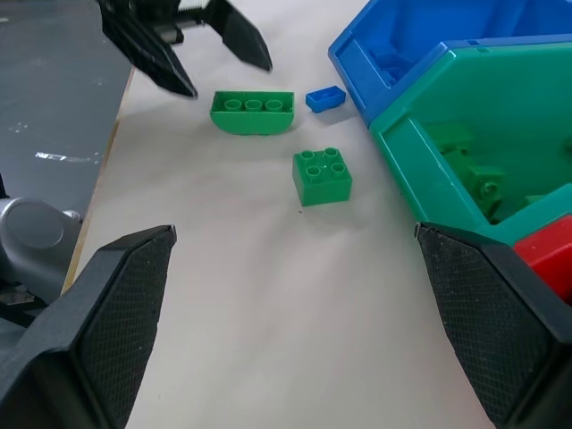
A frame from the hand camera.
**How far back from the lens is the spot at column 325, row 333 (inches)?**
6.7 in.

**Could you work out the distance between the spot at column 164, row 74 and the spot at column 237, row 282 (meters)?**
0.148 m.

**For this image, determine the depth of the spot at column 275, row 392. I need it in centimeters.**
15.2 cm.

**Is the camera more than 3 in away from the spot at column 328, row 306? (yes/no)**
Yes.

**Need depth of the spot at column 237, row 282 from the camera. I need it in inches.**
7.5 in.

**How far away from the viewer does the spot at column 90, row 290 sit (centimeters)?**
6.4 cm.

